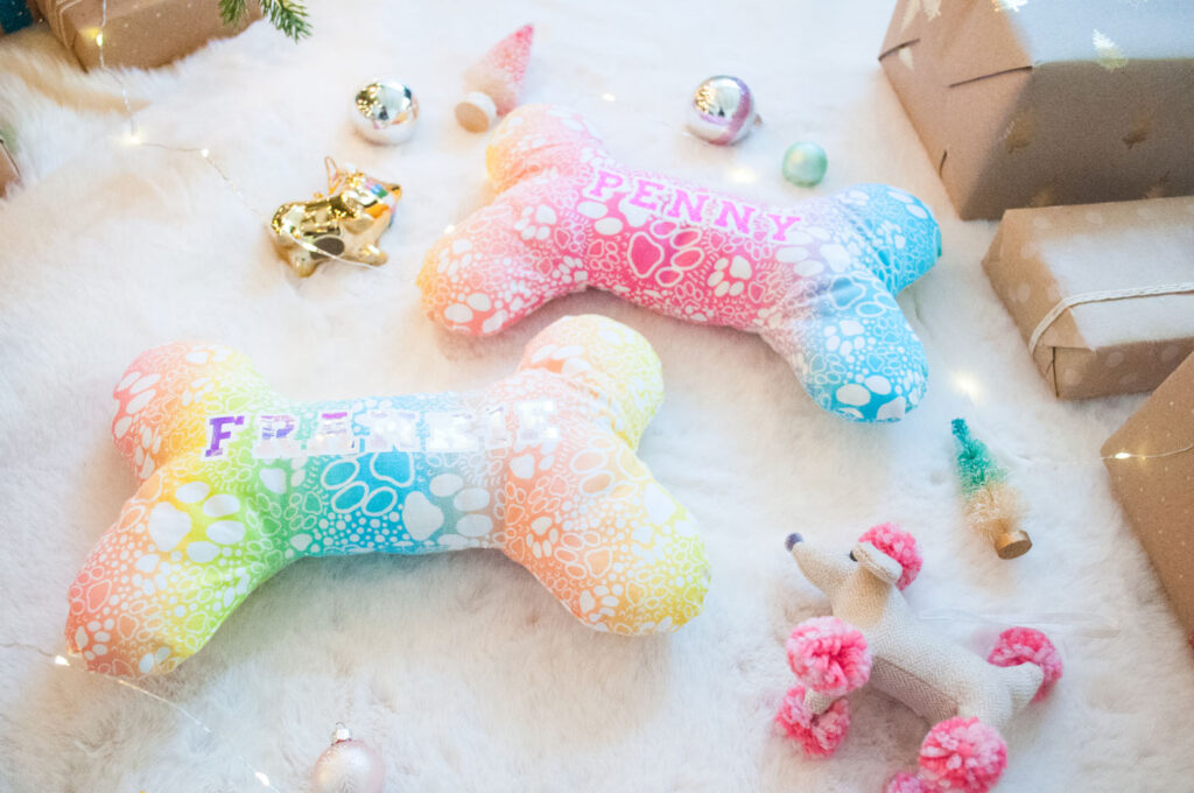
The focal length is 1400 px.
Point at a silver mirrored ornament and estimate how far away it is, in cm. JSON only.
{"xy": [723, 110], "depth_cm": 110.5}
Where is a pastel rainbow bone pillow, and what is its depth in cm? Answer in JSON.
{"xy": [386, 489], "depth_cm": 87.1}
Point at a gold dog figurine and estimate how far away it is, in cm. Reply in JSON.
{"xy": [337, 220], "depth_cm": 102.7}
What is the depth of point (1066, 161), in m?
1.051
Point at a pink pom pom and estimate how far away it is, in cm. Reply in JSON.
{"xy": [829, 655], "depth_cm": 82.3}
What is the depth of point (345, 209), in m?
1.029
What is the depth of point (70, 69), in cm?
112.4
